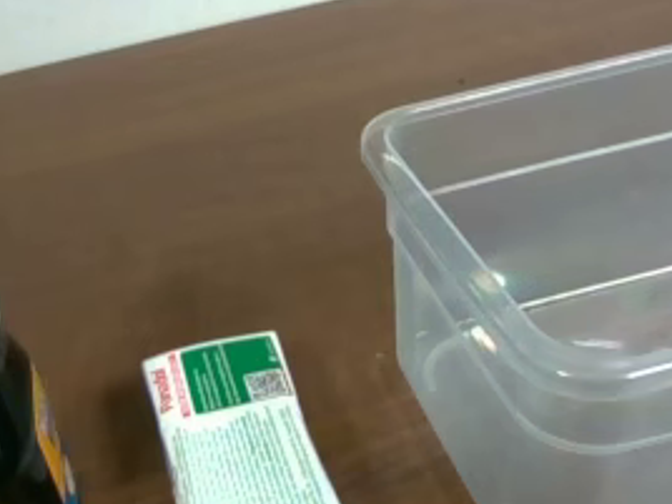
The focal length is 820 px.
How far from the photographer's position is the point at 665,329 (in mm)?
337

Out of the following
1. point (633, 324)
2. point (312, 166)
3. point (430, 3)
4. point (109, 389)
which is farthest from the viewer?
point (430, 3)

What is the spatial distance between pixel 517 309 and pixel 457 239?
28 millimetres

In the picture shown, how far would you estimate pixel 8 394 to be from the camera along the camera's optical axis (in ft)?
0.708

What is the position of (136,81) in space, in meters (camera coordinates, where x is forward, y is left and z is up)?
(0.548, 0.136, 0.115)

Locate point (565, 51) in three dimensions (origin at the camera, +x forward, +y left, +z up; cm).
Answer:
(54.5, -14.0, 12.3)

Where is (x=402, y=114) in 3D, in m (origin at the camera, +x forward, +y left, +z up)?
(0.275, -0.020, 0.044)

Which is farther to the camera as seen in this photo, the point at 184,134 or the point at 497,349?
the point at 184,134

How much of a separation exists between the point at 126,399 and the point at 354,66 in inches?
12.03

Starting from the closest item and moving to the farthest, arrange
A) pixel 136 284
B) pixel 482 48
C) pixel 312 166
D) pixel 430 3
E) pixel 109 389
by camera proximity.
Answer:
1. pixel 109 389
2. pixel 136 284
3. pixel 312 166
4. pixel 482 48
5. pixel 430 3

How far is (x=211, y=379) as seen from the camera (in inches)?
11.00

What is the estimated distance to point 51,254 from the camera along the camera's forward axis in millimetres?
393

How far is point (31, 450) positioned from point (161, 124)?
304mm

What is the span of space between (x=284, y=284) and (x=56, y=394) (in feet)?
0.368

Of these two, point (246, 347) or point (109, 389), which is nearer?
point (246, 347)

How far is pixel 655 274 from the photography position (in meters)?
0.361

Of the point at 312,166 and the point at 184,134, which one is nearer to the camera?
the point at 312,166

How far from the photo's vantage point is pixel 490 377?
22.4 centimetres

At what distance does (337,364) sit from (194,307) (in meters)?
0.073

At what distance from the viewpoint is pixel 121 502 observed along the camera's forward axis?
274 mm

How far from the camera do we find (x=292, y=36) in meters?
0.592

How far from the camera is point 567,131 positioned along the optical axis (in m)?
0.302

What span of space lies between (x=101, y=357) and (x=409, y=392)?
0.128 m
